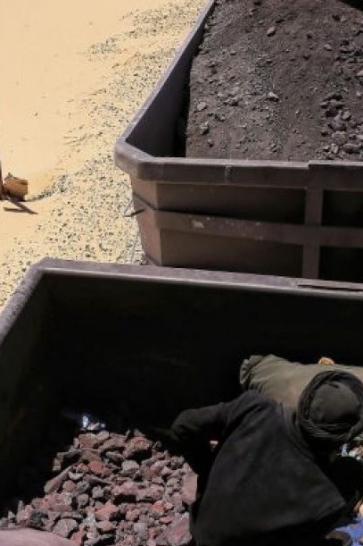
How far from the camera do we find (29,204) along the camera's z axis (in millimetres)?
8027

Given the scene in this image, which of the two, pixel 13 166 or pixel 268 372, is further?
pixel 13 166

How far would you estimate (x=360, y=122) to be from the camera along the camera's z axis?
201 inches

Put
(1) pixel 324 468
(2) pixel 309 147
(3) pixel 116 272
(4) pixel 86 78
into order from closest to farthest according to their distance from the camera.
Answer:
(1) pixel 324 468 < (3) pixel 116 272 < (2) pixel 309 147 < (4) pixel 86 78

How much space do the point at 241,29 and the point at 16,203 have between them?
2.79 meters

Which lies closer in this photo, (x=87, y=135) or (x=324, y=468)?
(x=324, y=468)

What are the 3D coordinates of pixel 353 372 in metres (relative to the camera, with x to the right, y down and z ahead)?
(0.76, 0.44, 3.84)

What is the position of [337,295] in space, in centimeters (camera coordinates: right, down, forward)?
(71, 10, 389)

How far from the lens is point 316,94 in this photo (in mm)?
5424

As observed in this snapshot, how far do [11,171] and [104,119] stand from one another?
154 cm

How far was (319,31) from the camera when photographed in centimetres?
606

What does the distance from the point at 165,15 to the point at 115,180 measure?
6889 millimetres

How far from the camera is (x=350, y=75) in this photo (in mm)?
5451

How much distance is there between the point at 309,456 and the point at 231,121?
298 cm

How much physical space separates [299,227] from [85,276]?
1.09 meters

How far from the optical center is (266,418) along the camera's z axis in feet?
11.4

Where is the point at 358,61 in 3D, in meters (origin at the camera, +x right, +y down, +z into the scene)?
(1.18, -1.41, 5.60)

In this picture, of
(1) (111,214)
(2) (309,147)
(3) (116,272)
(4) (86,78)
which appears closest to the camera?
(3) (116,272)

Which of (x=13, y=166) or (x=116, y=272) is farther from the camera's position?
(x=13, y=166)

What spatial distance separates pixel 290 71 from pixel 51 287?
2.53 meters

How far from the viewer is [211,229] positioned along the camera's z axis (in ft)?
14.2

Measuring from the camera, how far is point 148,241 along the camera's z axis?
4796mm

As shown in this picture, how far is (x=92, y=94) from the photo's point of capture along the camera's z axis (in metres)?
10.9
